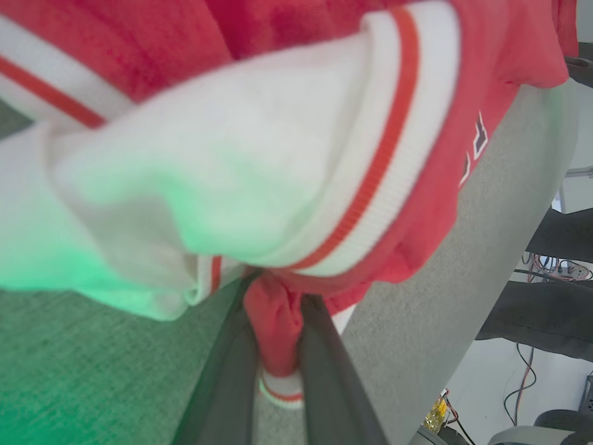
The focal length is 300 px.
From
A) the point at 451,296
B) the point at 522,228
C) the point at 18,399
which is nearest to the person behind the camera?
the point at 18,399

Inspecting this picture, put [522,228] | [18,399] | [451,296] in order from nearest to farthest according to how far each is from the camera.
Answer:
[18,399], [451,296], [522,228]

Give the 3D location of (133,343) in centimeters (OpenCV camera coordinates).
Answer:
(-4.1, 3.0, 7.5)

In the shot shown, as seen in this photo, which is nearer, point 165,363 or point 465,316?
point 165,363

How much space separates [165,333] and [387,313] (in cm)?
9.7

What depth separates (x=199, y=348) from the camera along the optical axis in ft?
0.280

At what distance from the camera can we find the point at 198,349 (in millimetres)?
85

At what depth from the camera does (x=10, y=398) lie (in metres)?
0.062

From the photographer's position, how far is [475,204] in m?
0.182

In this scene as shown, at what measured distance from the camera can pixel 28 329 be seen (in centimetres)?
6.2

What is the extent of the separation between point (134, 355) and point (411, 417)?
0.162m

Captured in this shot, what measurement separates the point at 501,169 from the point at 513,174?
22 millimetres

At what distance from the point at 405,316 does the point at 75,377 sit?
5.21 inches

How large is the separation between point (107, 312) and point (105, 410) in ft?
0.082

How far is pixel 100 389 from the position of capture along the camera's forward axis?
0.236 ft

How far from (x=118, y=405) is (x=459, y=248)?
173 millimetres

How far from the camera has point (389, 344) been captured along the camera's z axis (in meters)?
0.145

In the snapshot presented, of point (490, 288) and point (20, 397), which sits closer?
point (20, 397)

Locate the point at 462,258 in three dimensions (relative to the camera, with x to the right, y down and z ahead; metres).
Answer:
(0.096, 0.020, 0.180)

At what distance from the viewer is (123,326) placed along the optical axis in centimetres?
7.3

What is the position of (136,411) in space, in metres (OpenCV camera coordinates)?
(-0.041, 0.049, 0.077)

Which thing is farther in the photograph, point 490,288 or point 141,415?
point 490,288

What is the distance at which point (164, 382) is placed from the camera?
0.081 m
